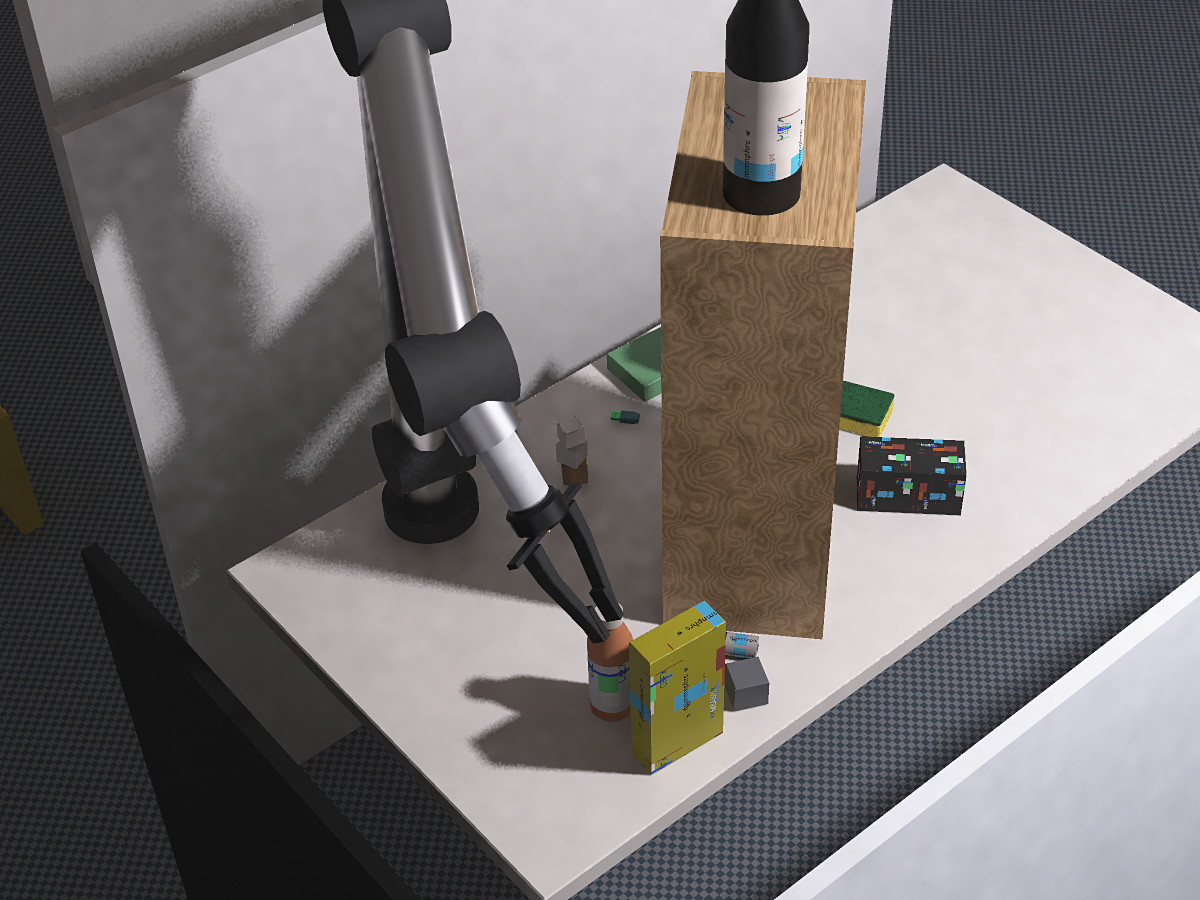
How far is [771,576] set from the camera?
7.058 ft

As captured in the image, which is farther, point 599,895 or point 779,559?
point 599,895

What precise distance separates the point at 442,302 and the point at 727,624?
637 millimetres

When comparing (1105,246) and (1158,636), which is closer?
(1158,636)

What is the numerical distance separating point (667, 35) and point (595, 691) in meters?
0.917

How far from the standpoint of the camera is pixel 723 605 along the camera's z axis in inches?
86.43

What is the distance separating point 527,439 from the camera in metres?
2.467

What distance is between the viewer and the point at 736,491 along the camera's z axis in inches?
81.41

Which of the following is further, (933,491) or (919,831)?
(933,491)

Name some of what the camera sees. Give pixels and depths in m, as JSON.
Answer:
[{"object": "bottle", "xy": [610, 672], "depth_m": 2.076}, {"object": "box", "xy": [911, 475], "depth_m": 2.309}]

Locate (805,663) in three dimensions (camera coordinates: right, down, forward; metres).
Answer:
(0.232, 0.241, 2.187)

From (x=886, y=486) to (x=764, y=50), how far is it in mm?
736

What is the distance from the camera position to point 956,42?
4.228 meters

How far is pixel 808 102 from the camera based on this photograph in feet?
6.578

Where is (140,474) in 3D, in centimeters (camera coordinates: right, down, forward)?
(-78.5, 4.2, 331.0)

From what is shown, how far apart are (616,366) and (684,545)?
18.02 inches

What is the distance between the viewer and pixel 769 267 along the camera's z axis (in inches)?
73.02

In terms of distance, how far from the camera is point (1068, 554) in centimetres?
311.7
